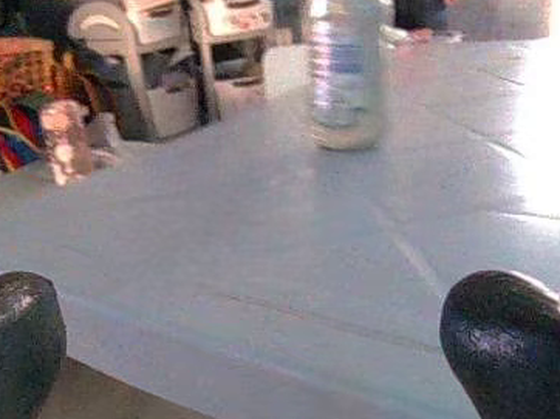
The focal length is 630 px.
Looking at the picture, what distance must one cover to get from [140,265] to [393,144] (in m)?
0.24

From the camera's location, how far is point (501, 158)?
0.43m

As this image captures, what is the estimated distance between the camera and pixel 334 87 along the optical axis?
18.04 inches

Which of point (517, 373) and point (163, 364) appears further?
point (163, 364)

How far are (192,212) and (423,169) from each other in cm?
15.0

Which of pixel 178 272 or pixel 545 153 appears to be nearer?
pixel 178 272

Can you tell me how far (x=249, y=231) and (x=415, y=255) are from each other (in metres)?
0.09

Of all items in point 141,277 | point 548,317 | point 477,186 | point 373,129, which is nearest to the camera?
point 548,317

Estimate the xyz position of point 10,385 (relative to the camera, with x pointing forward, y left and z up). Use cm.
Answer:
(7.7, 3.5, -2.3)

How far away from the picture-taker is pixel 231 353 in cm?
24.4

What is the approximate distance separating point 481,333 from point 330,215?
0.26 m

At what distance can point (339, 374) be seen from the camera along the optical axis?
0.726 feet

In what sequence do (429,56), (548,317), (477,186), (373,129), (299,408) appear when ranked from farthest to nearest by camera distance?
(429,56)
(373,129)
(477,186)
(299,408)
(548,317)

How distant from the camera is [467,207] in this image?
0.35m

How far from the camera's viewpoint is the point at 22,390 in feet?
0.27

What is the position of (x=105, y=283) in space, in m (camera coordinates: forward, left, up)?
(0.287, 0.082, -0.035)

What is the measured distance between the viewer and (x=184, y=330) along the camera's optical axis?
0.26m

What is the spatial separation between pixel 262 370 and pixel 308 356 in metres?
0.02

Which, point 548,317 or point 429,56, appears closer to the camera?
point 548,317

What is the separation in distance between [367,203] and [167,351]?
0.527ft

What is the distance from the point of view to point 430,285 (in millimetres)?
261

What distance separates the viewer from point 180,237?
34.8cm

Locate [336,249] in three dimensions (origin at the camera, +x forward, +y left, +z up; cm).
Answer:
(30.8, -2.7, -2.0)
